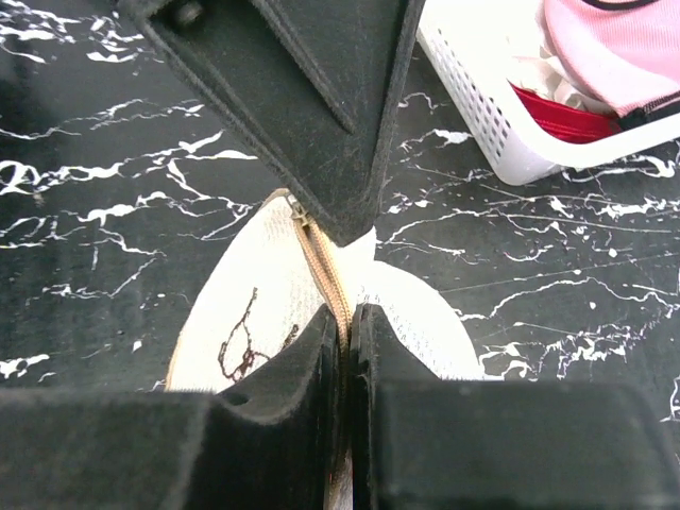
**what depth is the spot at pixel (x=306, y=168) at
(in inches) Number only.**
4.9

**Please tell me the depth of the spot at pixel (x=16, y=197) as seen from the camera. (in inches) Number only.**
13.1

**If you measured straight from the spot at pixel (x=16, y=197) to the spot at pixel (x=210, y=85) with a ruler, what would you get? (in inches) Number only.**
11.8

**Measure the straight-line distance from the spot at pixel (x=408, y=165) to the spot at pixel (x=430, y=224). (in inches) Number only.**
2.1

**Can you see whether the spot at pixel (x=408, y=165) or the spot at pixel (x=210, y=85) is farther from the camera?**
spot at pixel (x=408, y=165)

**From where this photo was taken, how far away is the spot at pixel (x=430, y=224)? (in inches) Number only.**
13.4

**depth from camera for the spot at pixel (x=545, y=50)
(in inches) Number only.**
11.9

